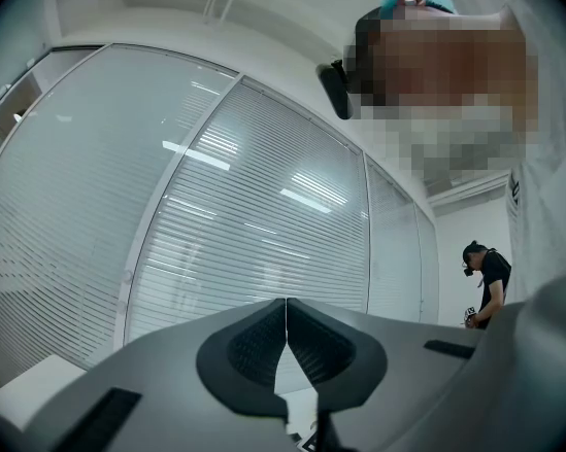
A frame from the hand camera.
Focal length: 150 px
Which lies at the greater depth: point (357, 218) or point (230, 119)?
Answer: Point (357, 218).
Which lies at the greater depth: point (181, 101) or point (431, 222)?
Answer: Point (431, 222).
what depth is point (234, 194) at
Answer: ~59.7 centimeters.
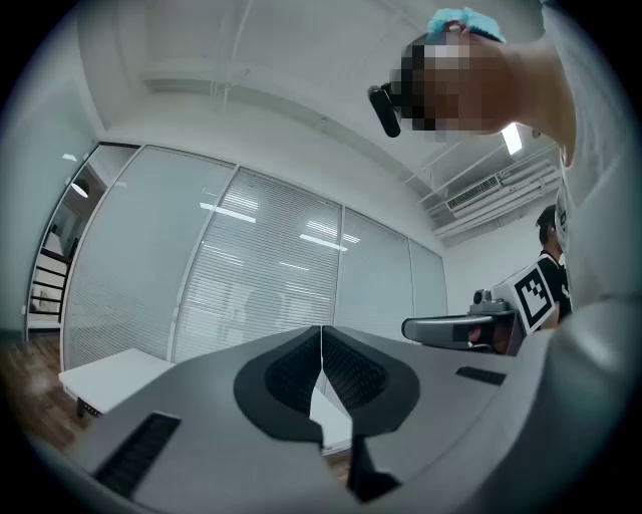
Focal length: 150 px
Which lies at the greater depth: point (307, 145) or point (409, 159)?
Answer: Point (409, 159).
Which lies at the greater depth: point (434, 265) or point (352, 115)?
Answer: Point (434, 265).
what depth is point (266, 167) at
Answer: ~131.7 centimeters.
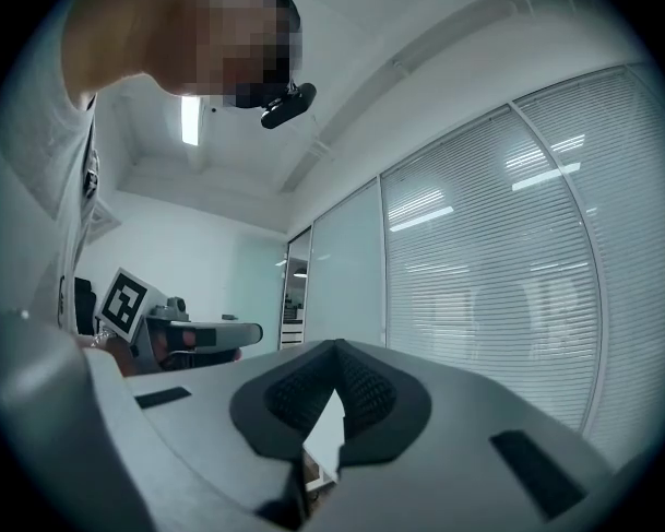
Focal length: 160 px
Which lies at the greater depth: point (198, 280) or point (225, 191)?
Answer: Point (225, 191).
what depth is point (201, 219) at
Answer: ~201.9 centimeters.
